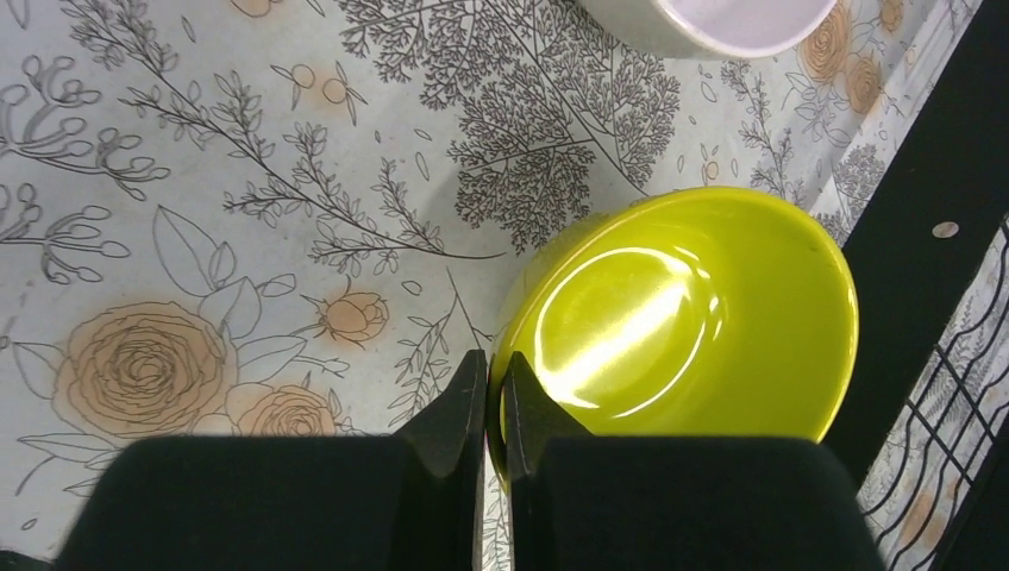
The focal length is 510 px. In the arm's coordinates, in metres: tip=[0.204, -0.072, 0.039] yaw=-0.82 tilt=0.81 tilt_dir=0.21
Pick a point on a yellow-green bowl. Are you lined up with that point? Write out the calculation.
Yellow-green bowl: pixel (681, 312)
Going straight down, the gripper lands at: (455, 328)
Gap right in the picture ≈ 0.069 m
Gap up in the picture ≈ 0.005 m
Picture right, in the arm's axes = (cos(yaw), sin(yaw)) = (cos(-0.82), sin(-0.82)) = (0.682, -0.731)
Picture up, in the arm's axes = (-sin(yaw), cos(yaw)) = (0.731, 0.682)
Move = gap right · picture right + gap up · picture up = 0.069 · (0.682, -0.731) + 0.005 · (0.731, 0.682) = (0.051, -0.047) m
New position = tip + move = (0.204, -0.072) + (0.051, -0.047) = (0.255, -0.119) m
Distance to move = √(0.051² + (-0.047)²) = 0.069 m
Lined up (within 0.02 m)? 0.069 ≥ 0.02, so no
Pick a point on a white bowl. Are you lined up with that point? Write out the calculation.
White bowl: pixel (674, 29)
Going straight down, the gripper lands at: (455, 328)
Gap right in the picture ≈ 0.042 m
Gap up in the picture ≈ 0.089 m
Picture right, in the arm's axes = (cos(yaw), sin(yaw)) = (cos(-0.82), sin(-0.82)) = (0.682, -0.731)
Picture up, in the arm's axes = (-sin(yaw), cos(yaw)) = (0.731, 0.682)
Move = gap right · picture right + gap up · picture up = 0.042 · (0.682, -0.731) + 0.089 · (0.731, 0.682) = (0.094, 0.030) m
New position = tip + move = (0.204, -0.072) + (0.094, 0.030) = (0.298, -0.042) m
Distance to move = √(0.094² + 0.030²) = 0.099 m
Lined up (within 0.02 m)? 0.099 ≥ 0.02, so no
